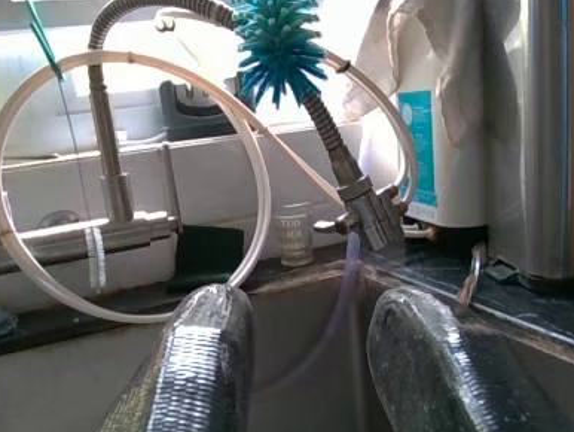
(1) Compare the spot at pixel [485, 122] with the spot at pixel [180, 364]: which one is closer to the camera?
Solution: spot at pixel [180, 364]
(2) Compare the spot at pixel [311, 407] with the spot at pixel [219, 417]: which one is closer to the camera?
Solution: spot at pixel [219, 417]
(3) What distance separates the spot at pixel [66, 116] from the camera? I need it in meters.
Solution: 0.507
